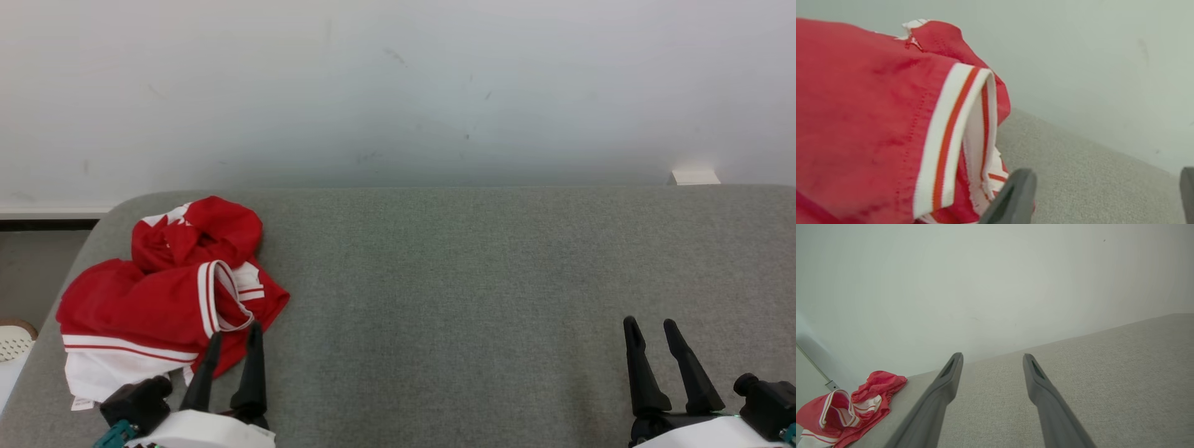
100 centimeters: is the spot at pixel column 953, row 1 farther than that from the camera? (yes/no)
No
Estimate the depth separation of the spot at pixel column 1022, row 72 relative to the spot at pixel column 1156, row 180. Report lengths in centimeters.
29.2 centimeters
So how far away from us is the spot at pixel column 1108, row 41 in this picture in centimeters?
61.3 centimeters
